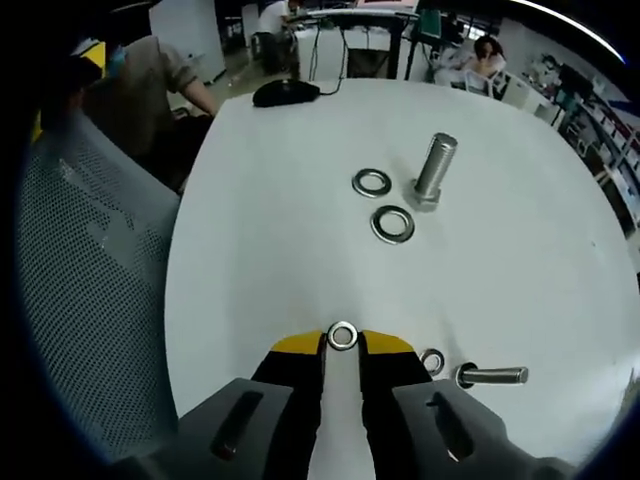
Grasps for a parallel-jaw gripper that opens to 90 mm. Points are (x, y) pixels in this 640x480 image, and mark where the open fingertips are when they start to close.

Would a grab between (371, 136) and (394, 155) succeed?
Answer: No

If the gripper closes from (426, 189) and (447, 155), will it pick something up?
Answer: Yes

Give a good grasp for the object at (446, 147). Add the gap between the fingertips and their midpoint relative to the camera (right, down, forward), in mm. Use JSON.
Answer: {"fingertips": [[413, 152], [456, 187]], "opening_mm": 46, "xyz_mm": [78, -55, 147]}

